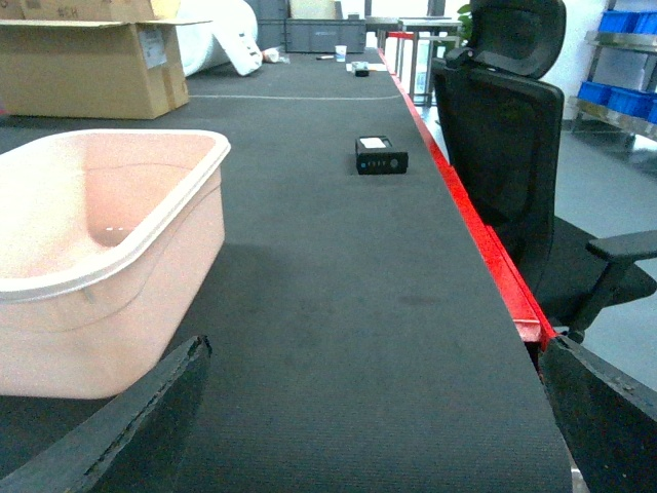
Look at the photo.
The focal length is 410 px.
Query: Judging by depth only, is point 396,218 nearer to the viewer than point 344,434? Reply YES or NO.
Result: NO.
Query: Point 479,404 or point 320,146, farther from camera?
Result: Point 320,146 is further.
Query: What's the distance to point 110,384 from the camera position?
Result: That's 12.5in.
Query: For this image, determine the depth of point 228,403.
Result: 13.7in or so.
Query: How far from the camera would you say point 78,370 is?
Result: I'd estimate 11.8in.
